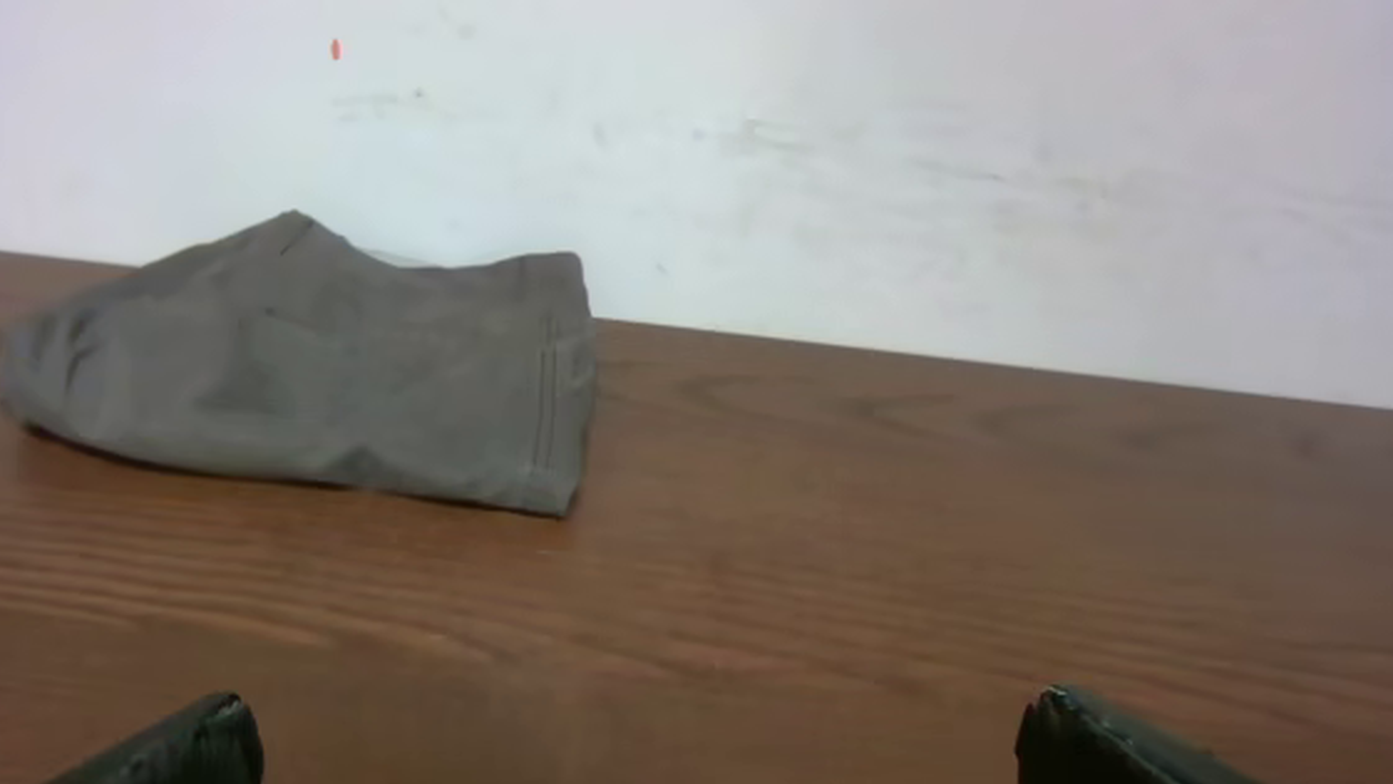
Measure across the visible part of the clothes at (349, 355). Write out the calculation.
Physical size ≈ 29.9 cm
Edges: (28, 315), (597, 386)
Apparent size = √((597 - 28)² + (386 - 315)²) = 573 px
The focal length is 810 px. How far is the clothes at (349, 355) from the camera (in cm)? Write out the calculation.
Depth = focal length · physical size / apparent size = 810 · 29.9 / 573 = 42.3 cm
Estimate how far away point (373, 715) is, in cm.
28.9
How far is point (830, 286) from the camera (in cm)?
59.6
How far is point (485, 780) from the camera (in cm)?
27.3
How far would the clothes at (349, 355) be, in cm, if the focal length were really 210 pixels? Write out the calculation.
Depth = focal length · physical size / apparent size = 210 · 29.9 / 573 = 11.0 cm
